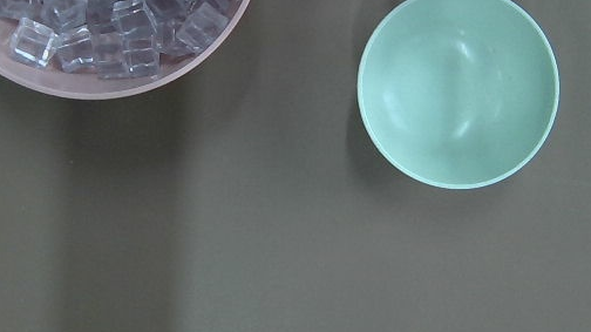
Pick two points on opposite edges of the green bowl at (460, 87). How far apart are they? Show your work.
True size ≈ 13.4 cm
Edge pixels: (358, 87), (558, 87)
Size in the image = 558 − 358 = 200 px
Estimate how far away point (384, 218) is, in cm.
41.4
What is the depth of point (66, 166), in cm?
40.4
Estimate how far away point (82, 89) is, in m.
0.323
